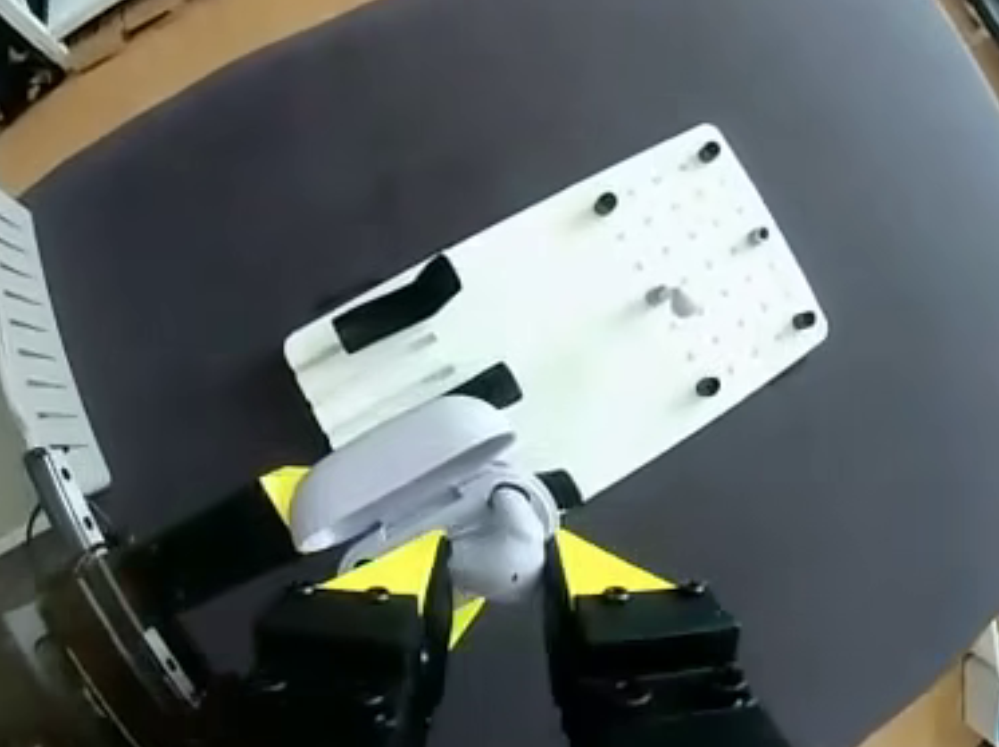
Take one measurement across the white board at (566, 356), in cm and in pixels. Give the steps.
Real size ~ 15.8 cm
Edges: (494, 226), (630, 472)
Size in pixels = sqrt((630 - 494)**2 + (472 - 226)**2) = 281 px
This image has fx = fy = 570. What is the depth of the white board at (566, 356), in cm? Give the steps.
Depth = focal length * real size / size in pixels = 570 * 15.8 / 281 = 32.0 cm
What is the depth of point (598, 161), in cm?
33.1
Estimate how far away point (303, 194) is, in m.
0.314
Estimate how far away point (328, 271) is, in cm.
31.1
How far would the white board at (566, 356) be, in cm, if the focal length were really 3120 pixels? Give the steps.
Depth = focal length * real size / size in pixels = 3120 * 15.8 / 281 = 175.4 cm
